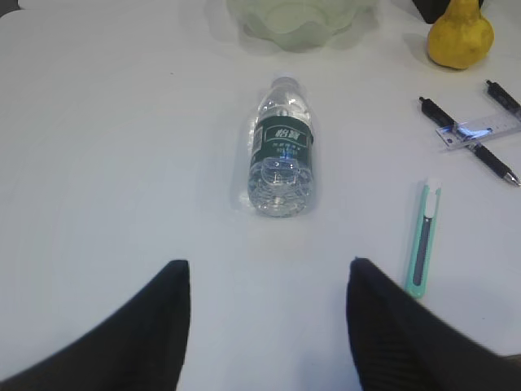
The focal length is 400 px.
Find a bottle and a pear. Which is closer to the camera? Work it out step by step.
Bottle: at (281, 177), depth ≈ 36.2 cm
Pear: at (461, 34), depth ≈ 48.0 cm
Comparison: 36.2 < 48.0
Closer to the camera: bottle
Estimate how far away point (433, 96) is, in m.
0.49
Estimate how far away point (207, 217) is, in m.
0.39
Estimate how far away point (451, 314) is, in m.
0.33
